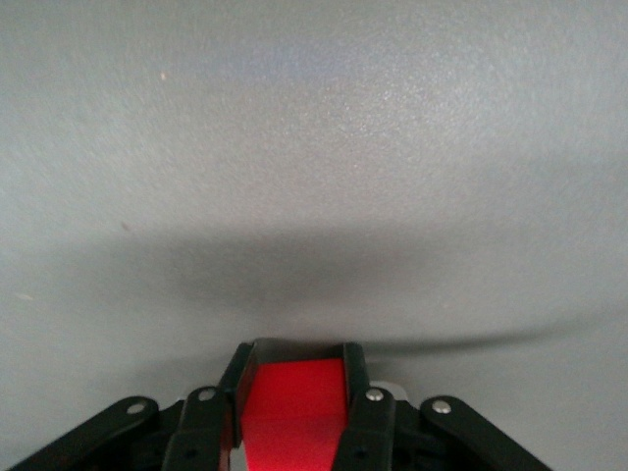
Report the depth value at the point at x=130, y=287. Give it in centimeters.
15.9 centimeters
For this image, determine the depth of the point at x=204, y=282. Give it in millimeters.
156 millimeters
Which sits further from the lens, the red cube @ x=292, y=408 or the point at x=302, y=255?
the point at x=302, y=255
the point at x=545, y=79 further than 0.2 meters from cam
no
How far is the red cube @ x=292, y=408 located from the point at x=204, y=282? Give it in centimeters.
6.3 centimeters
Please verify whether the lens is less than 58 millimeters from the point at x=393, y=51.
no
